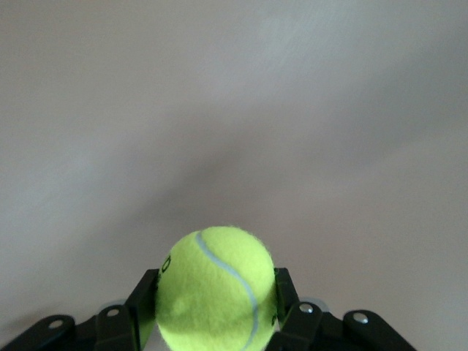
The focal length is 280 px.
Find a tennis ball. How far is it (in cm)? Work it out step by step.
Position in the image: (216, 292)
Edges: (157, 288), (275, 288)
Apparent size = 275 - 157 = 118 px
Actual size ≈ 5.6 cm
Distance from the camera = focal length * actual size / apparent size = 280 * 5.6 / 118 = 13.3 cm
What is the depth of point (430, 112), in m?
0.29
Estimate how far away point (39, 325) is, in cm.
10.2
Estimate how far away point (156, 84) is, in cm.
29.0
